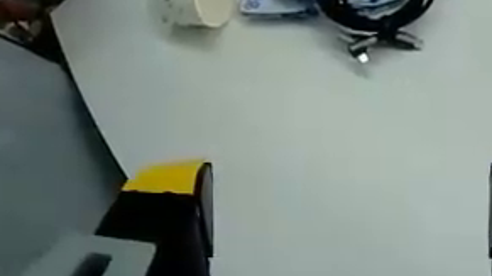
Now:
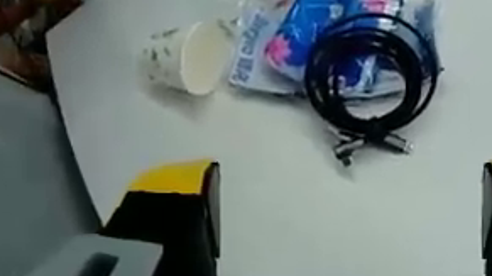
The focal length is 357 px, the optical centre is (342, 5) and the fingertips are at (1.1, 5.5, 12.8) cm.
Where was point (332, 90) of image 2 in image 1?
[341, 0]
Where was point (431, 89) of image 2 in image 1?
out of view
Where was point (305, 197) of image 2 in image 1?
[324, 98]
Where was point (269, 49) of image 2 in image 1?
out of view
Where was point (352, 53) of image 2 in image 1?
out of view
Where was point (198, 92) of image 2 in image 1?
[213, 24]
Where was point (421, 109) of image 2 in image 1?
[427, 6]
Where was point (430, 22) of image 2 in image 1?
out of view
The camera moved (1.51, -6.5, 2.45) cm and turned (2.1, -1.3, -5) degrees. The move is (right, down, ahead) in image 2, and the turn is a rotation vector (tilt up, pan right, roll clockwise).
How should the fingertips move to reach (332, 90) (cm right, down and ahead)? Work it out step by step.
Same point in image 1: (341, 0)
Lens distortion: small
With the camera's turn undone = (341, 0) rotated by (-2.1, 1.3, 5) degrees = (349, 13)
Disparity in y = 13 - 90 = -77 px
Pixels from centre = 13 - 5 = 8 px
Depth = (focal length * move down - pixels from centre * move ahead) / disparity = (357 * (-6.5) - 8 * 2.45) / (-77) = (-2320.5 - 19.6) / (-77) = -2340.1 / (-77) = 30.4 cm
Right of the camera: about -0.9 cm
Down from the camera: about 7.4 cm
Offset = (right, down, depth) - fingertips = (-0.9, 7.4, 30.4) - (1.1, 5.5, 12.8) = (-2.0, 1.9, 17.6) cm
Between the fingers? no
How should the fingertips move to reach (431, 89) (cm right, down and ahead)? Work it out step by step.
Same point in image 1: out of view, so can't triangulate
Depth: about 27.9 cm
Right of the camera: about 7.3 cm
Down from the camera: about 6.8 cm
Offset = (right, down, depth) - fingertips = (7.3, 6.8, 27.9) - (1.1, 5.5, 12.8) = (6.2, 1.3, 15.1) cm
Between the fingers? no
